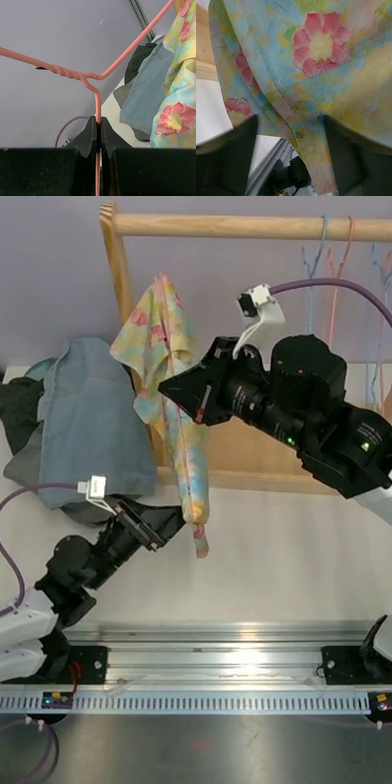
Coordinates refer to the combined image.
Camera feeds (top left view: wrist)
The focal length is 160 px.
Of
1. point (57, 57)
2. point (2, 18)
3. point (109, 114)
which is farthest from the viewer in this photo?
point (109, 114)

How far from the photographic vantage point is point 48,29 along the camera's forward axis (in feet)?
1.98

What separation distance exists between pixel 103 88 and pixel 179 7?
617 millimetres

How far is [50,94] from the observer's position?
0.71 m

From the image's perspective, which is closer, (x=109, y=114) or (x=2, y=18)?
(x=2, y=18)

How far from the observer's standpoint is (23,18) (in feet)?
1.79

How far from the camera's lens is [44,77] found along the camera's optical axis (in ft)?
2.19

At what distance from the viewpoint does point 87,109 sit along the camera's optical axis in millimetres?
866

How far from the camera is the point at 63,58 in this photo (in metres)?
0.68

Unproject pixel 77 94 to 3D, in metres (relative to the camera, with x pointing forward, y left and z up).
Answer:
(0.791, 0.103, 0.017)

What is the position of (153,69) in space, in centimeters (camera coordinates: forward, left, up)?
(54.7, -18.9, 9.9)

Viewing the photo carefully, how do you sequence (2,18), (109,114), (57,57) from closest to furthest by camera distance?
(2,18) → (57,57) → (109,114)

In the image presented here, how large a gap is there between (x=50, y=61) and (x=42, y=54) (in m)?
0.04

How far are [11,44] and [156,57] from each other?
0.51 meters

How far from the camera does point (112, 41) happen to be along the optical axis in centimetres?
77.5

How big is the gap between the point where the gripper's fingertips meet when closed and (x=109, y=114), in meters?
0.64

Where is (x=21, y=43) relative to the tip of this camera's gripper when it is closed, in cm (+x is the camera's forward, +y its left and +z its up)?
(42.5, 27.5, 21.4)

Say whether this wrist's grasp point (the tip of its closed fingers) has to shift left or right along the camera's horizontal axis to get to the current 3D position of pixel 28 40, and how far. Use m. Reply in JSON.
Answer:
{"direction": "left", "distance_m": 0.252}

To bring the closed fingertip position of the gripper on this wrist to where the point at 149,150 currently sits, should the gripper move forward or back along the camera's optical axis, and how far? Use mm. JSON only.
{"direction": "back", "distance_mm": 115}

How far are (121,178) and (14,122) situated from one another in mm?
742

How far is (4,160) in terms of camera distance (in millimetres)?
33

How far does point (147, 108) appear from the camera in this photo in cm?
50.5

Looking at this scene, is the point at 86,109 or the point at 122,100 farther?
the point at 86,109

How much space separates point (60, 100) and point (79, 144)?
2.262ft

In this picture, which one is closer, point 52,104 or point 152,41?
point 52,104

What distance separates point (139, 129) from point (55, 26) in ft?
1.60

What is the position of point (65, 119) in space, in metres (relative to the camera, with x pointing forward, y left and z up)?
(0.815, 0.165, -0.111)
